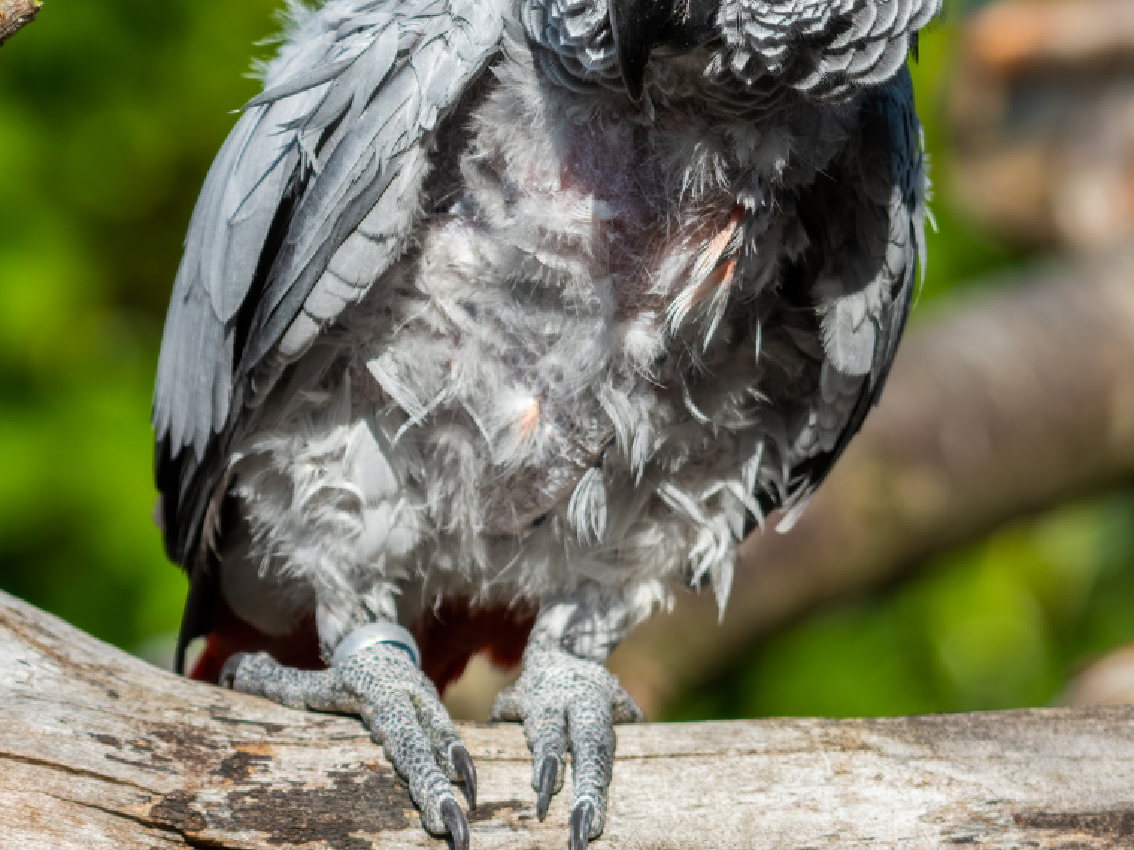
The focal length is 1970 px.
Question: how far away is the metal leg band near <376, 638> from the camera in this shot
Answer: Depth: 37.9 centimetres.

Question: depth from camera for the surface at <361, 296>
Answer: 35.3 centimetres or so.

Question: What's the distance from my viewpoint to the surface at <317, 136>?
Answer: I'd estimate 35.8 centimetres.

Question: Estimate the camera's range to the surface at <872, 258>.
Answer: About 36.8 centimetres from the camera.

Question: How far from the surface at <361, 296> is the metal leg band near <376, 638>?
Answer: Close to 7.1 centimetres.

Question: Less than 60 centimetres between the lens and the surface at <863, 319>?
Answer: yes

